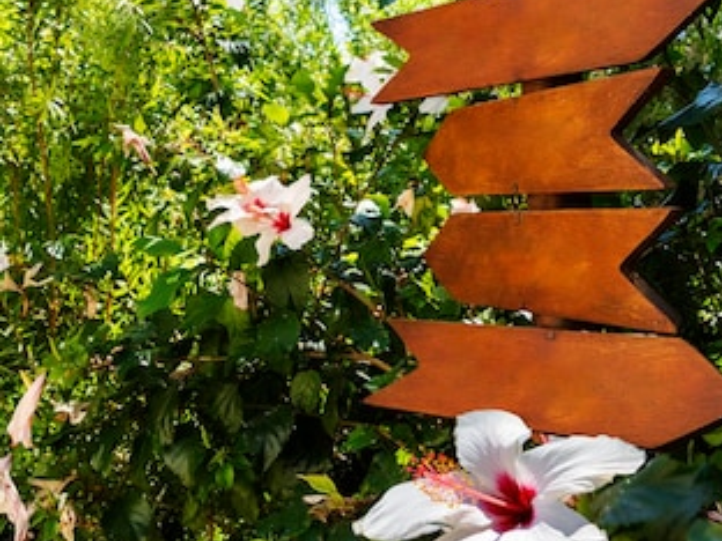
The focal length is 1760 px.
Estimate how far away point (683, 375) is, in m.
0.93
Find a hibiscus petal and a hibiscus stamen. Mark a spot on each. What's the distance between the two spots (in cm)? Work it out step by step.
Hibiscus petal: at (415, 514), depth ~ 85.8 cm
Hibiscus stamen: at (473, 495), depth ~ 87.2 cm
Offset in the image plane ~ 2.9 cm
Depth offset = 87.2 - 85.8 = 1.4 cm
Straight-line distance = sqrt(offset in the image plane**2 + depth offset**2) = sqrt(2.9**2 + 1.4**2) = 3.2 cm
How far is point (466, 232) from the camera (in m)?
1.08
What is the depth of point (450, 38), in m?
1.09
